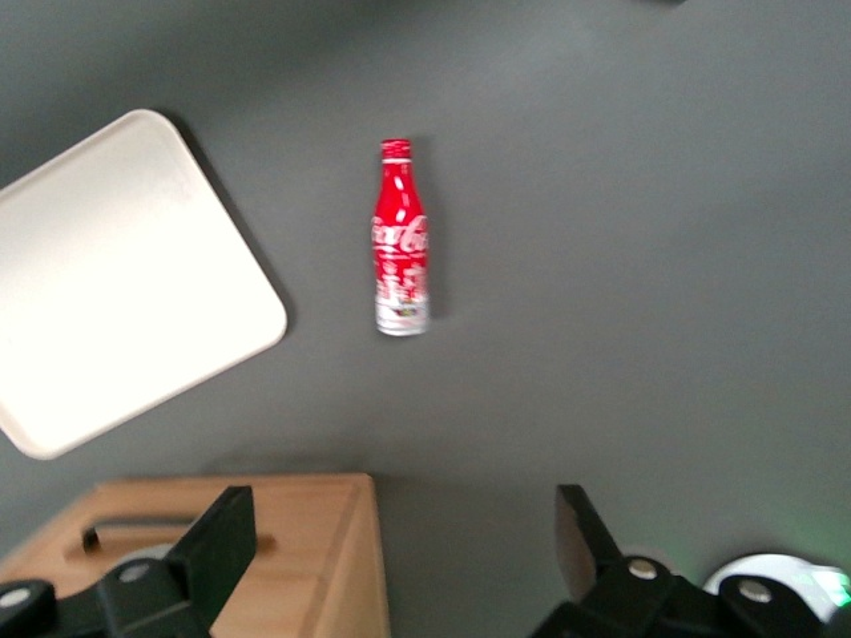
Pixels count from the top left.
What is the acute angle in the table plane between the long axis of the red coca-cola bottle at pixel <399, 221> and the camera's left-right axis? 89 degrees
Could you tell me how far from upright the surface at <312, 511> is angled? 1 degree
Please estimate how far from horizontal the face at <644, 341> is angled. 0 degrees
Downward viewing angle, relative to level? 75 degrees
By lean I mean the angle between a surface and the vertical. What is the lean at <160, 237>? 90 degrees
